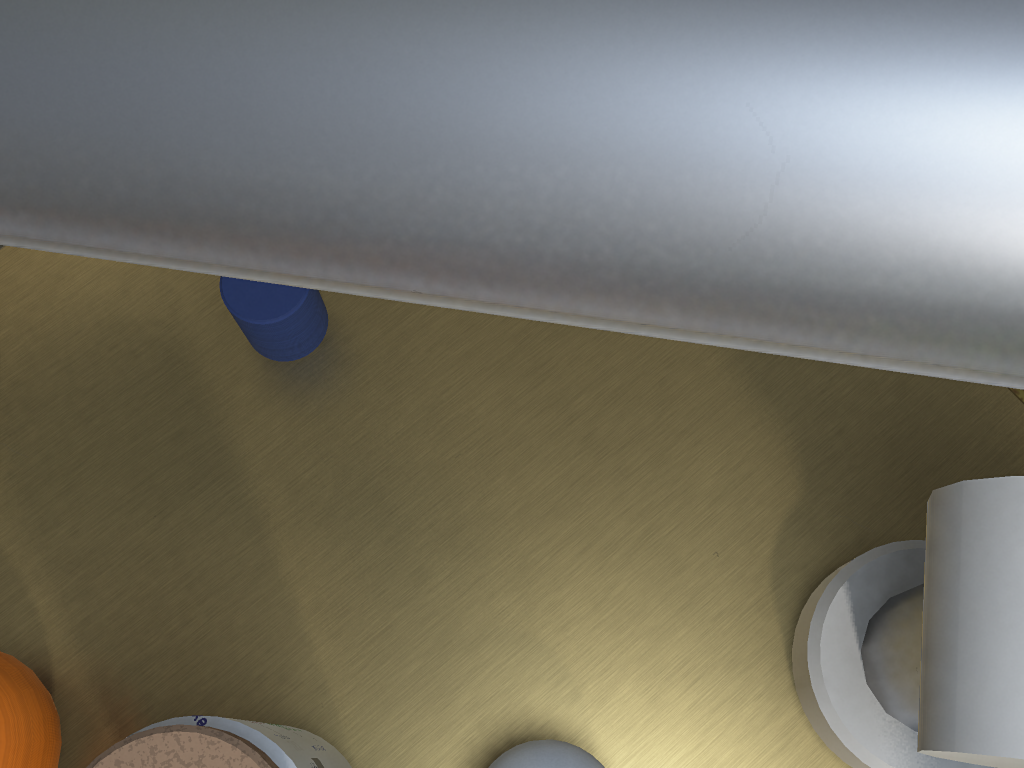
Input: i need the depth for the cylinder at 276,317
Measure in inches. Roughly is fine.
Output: 19 inches or so.
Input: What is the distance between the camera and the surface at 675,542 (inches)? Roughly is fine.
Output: Around 20 inches.
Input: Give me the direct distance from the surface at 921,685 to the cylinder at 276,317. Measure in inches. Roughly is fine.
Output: That's roughly 11 inches.
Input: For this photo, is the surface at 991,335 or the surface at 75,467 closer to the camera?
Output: The surface at 991,335 sits closer.
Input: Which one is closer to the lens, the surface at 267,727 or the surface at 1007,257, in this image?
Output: Pretty sure it's the surface at 1007,257.
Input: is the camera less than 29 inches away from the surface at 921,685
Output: yes
